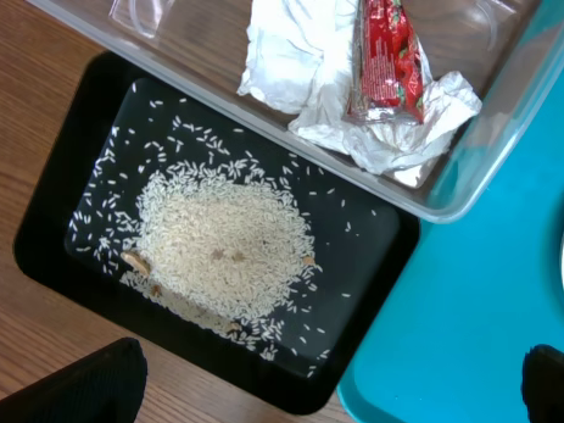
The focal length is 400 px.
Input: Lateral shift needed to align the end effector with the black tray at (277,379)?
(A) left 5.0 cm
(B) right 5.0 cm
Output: (A)
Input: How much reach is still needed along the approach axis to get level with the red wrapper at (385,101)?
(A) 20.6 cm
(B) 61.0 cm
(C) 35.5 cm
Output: (A)
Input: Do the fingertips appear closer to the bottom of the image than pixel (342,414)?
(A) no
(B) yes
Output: (A)
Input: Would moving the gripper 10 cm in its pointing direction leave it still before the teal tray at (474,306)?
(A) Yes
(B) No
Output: (A)
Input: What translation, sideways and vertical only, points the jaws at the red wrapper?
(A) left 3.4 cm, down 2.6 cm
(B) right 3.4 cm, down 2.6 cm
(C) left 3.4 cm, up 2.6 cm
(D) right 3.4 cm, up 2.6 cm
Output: (D)
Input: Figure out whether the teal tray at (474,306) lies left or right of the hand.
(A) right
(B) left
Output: (A)
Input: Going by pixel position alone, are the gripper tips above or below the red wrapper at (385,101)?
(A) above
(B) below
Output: (B)
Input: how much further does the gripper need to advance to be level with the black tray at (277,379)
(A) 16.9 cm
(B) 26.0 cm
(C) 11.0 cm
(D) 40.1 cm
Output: (A)
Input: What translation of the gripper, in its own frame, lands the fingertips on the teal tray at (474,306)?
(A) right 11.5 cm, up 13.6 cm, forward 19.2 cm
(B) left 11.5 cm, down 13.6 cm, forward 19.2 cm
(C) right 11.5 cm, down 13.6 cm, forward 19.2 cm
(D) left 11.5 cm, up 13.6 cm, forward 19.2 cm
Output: (C)
